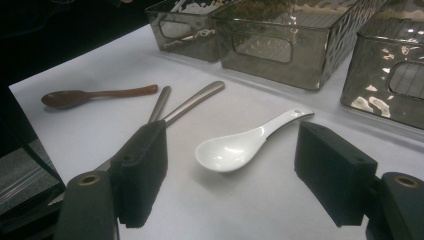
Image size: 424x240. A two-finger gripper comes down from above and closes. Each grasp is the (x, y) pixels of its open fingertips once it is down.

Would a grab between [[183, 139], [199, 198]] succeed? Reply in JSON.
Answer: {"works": false, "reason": "slips"}

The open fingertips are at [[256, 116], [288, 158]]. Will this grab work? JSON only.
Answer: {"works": true}

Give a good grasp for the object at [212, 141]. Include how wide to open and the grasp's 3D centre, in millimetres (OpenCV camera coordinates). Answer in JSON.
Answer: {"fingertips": [[250, 127], [275, 158]], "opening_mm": 46, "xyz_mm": [49, 21, 212]}

